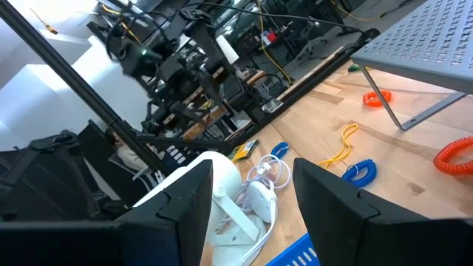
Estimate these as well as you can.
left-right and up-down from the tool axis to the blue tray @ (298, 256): 2.1 in to the right, then 5.9 in down
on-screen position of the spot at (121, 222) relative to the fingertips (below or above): below
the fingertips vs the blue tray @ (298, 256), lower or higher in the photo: higher
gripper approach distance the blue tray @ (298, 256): 3.6 in
